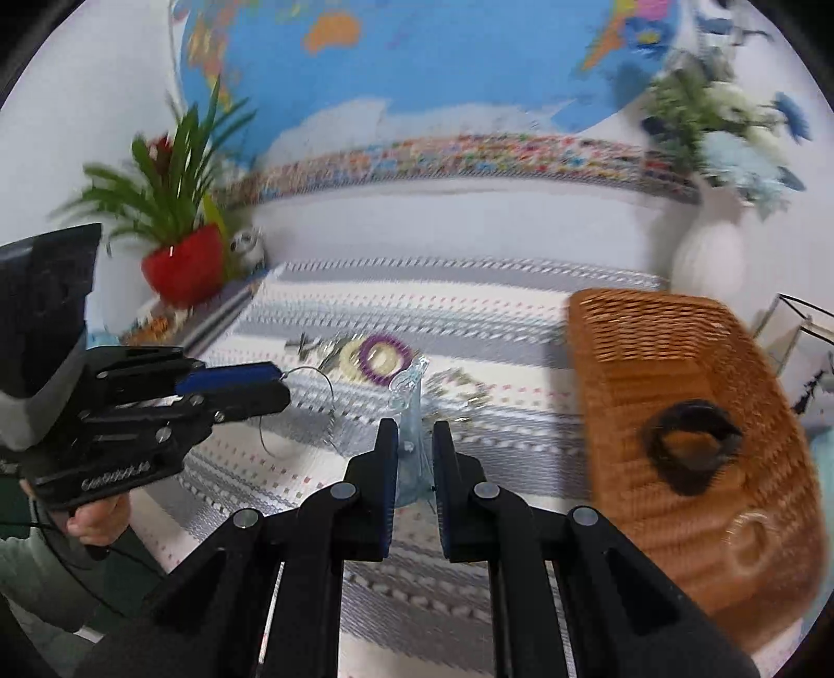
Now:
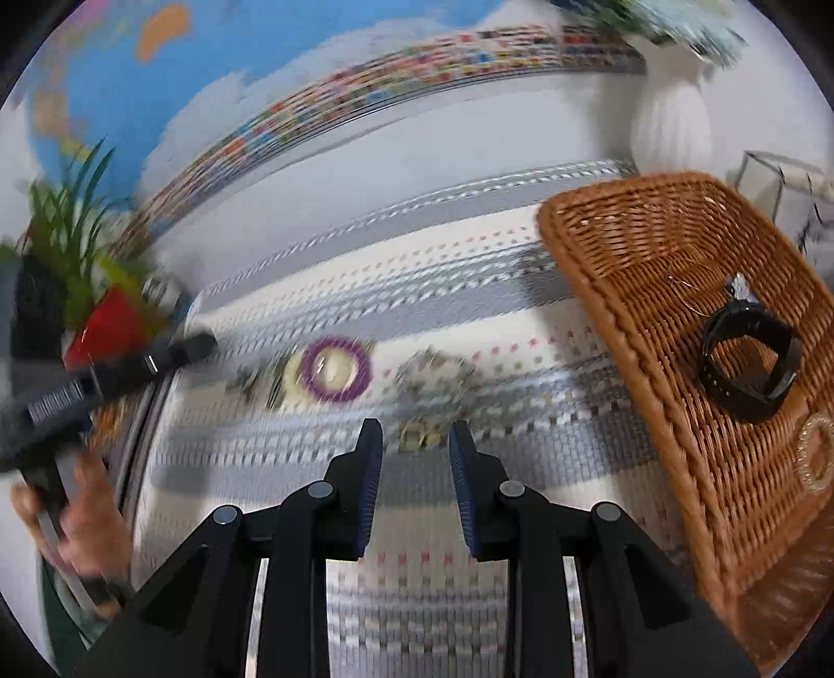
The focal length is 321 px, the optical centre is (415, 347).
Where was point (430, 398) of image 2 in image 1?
[448, 403]
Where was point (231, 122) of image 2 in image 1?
[366, 139]
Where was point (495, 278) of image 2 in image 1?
[526, 338]
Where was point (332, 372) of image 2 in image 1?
[381, 361]
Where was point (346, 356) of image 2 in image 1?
[395, 354]
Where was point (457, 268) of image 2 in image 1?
[501, 322]
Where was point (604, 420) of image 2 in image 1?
[569, 459]
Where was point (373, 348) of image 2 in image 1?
[418, 356]
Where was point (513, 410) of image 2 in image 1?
[504, 430]
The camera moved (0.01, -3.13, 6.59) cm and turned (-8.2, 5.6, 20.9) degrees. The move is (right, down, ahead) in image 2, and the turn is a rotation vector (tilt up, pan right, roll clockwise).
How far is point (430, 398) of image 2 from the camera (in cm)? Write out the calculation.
Same point in image 1: (448, 403)
Lens distortion: small
Corrected for the turn = (448, 403) rotated by (8.2, -5.6, -20.9) degrees = (426, 348)
Shift in y = 348 - 398 = -50 px
Pixels from centre = 348 - 347 = 1 px
Depth = (focal length * move down - pixels from centre * move ahead) / shift = (321 * (-3.13) - 1 * 6.59) / (-50) = (-1004.73 - 6.59) / (-50) = -1011.32 / (-50) = 20.2 cm
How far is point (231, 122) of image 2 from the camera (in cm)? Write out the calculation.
Same point in image 1: (366, 139)
Lens distortion: too large to triangulate
Depth: about 25.5 cm
